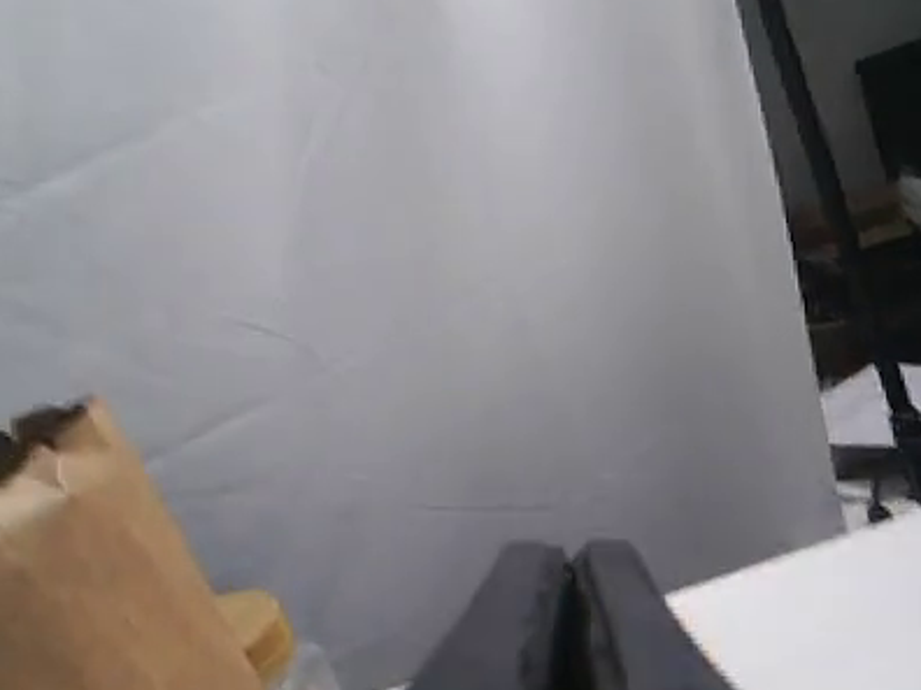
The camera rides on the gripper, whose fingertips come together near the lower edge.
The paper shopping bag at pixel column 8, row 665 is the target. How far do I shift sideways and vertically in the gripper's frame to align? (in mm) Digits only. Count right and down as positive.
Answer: (-121, 79)
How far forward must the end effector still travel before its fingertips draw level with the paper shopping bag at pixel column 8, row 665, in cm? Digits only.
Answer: 11.7
